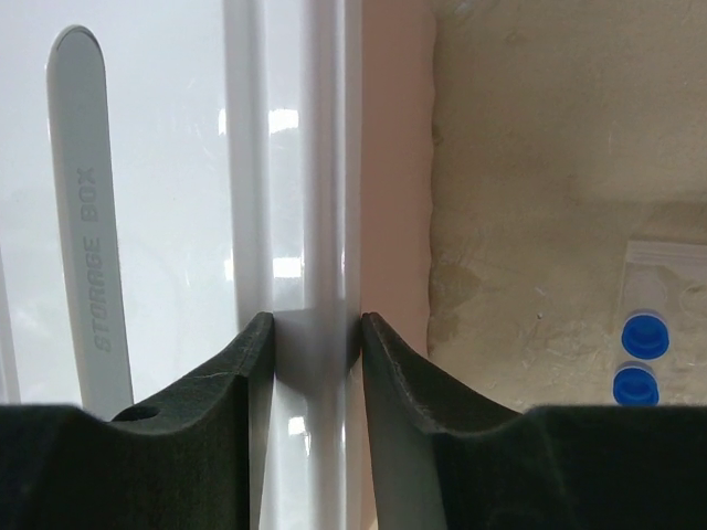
The image puts pixel column 323, row 176 at a depth of 12.4 centimeters.
The z-distance from the camera to pixel column 622, row 373 is 16.5 centimeters.
The vector from pixel column 266, row 25 to pixel column 622, row 373 has a length of 15.5 centimeters.
Relative to the camera, pixel column 76, row 369 sits at a depth of 20.0 centimeters.
In this image, the depth of pixel column 363, row 330 is roughly 13.1 centimeters.
Measured point to point, pixel column 639, row 478 and pixel column 363, row 330 are 10.0 centimeters apart.
The image puts pixel column 639, row 478 at a depth of 3.3 centimeters.
